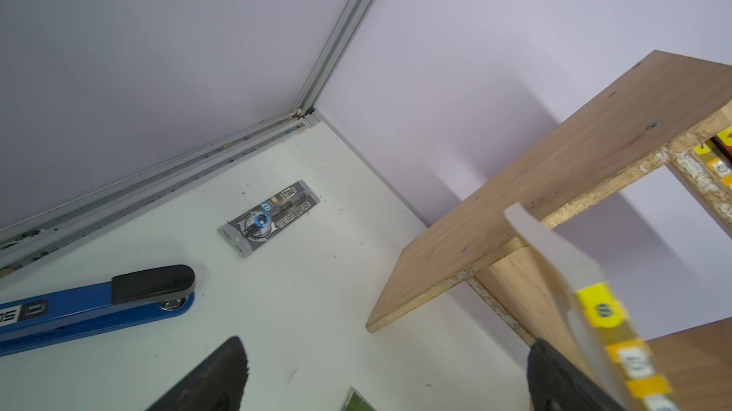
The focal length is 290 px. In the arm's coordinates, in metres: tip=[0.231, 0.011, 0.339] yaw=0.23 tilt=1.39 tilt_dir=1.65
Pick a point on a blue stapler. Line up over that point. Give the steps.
Blue stapler: at (81, 310)
Spot straight below the gripper: below the image
Error right in the image: about -0.115 m
Error up in the image: about 0.083 m
Image right, in the arm's axes = (cos(yaw), sin(yaw)) = (cos(0.23), sin(0.23)) = (0.974, 0.228)
Image up, in the arm's axes = (-sin(yaw), cos(yaw)) = (-0.228, 0.974)
Move = error right * image right + error up * image up = -0.115 * (0.974, 0.228) + 0.083 * (-0.228, 0.974) = (-0.131, 0.055) m
New position = tip + move = (0.231, 0.011) + (-0.131, 0.055) = (0.100, 0.066) m
Distance to move = sqrt((-0.131)^2 + 0.055^2) = 0.142 m
Lined up already (within 0.02 m)? 0.142 >= 0.02, so no
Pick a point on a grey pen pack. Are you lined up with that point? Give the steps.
Grey pen pack: at (271, 219)
Spot straight below the gripper: below the image
Error right in the image: about 0.010 m
Error up in the image: about 0.280 m
Image right, in the arm's axes = (cos(yaw), sin(yaw)) = (cos(0.23), sin(0.23)) = (0.974, 0.228)
Image up, in the arm's axes = (-sin(yaw), cos(yaw)) = (-0.228, 0.974)
Move = error right * image right + error up * image up = 0.010 * (0.974, 0.228) + 0.280 * (-0.228, 0.974) = (-0.054, 0.275) m
New position = tip + move = (0.231, 0.011) + (-0.054, 0.275) = (0.177, 0.286) m
Distance to move = sqrt((-0.054)^2 + 0.275^2) = 0.280 m
Lined up (within 0.02 m)? 0.280 >= 0.02, so no
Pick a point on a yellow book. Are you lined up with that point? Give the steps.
Yellow book: at (603, 315)
Spot straight below the gripper: below the image
Error right in the image: about 0.079 m
Error up in the image: about 0.018 m
Image right, in the arm's axes = (cos(yaw), sin(yaw)) = (cos(0.23), sin(0.23)) = (0.974, 0.228)
Image up, in the arm's axes = (-sin(yaw), cos(yaw)) = (-0.228, 0.974)
Move = error right * image right + error up * image up = 0.079 * (0.974, 0.228) + 0.018 * (-0.228, 0.974) = (0.073, 0.036) m
New position = tip + move = (0.231, 0.011) + (0.073, 0.036) = (0.304, 0.047) m
Distance to move = sqrt(0.073^2 + 0.036^2) = 0.081 m
Lined up (within 0.02 m)? 0.081 >= 0.02, so no
